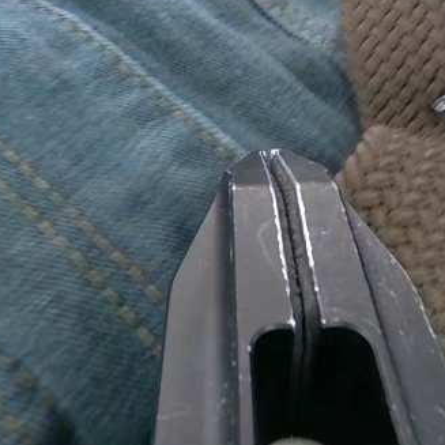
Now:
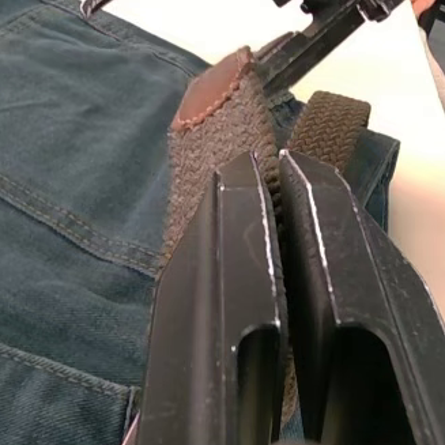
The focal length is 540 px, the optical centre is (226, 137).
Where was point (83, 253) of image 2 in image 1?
[269, 22]
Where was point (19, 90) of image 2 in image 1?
out of view
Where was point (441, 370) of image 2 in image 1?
on the gripper
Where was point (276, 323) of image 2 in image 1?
on the gripper
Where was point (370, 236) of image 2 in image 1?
on the gripper
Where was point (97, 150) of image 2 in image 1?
out of view
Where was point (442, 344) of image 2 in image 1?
on the gripper
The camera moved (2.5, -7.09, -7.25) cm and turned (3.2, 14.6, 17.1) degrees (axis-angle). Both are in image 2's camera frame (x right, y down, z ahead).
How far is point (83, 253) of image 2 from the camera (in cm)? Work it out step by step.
Match in image 1: (269, 22)
Lens distortion: small
Without the rotation = (269, 22) rotated by (-3.2, -14.6, -17.1) degrees = (101, 64)
Parallax in y = 64 - 253 = -189 px
Pixels from centre = 64 - 137 = -73 px
Depth = (focal length * move down - pixels from centre * move ahead) / parallax = (540 * (-7.09) - (-73) * (-7.25)) / (-189) = (-3828.6 - 529.25) / (-189) = -4357.85 / (-189) = 23.1 cm
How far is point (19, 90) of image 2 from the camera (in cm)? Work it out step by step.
Match in image 1: out of view, so can't triangulate
Depth by eye ≈ 29.2 cm
